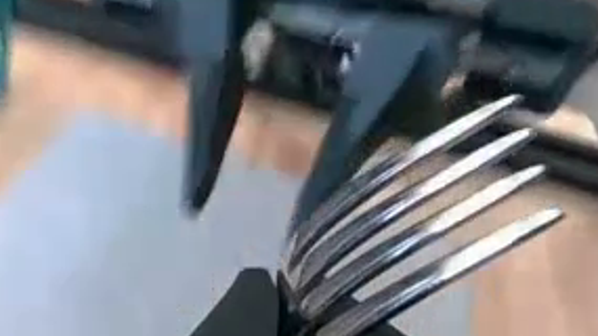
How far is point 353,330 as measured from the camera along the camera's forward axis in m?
0.084

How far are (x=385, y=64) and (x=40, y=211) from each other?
1.150 ft

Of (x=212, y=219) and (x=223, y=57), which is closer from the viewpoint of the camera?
(x=223, y=57)

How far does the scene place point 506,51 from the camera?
252mm

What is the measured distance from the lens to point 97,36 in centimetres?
71.0

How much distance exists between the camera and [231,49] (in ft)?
0.781

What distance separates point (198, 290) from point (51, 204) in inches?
5.27

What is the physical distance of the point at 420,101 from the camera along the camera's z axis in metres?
0.241

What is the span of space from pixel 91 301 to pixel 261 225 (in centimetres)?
15.6

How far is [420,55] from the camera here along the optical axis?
225mm

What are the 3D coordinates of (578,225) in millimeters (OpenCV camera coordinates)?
(257, 54, 668)

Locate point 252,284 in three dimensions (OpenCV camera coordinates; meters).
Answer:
(-0.007, 0.017, 0.099)

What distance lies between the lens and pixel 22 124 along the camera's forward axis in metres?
0.566

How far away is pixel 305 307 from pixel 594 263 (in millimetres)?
594

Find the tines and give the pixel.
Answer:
(477, 204)

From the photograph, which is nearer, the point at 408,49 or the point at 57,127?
the point at 408,49

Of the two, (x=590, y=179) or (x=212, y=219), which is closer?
(x=212, y=219)

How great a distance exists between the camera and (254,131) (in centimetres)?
64.8
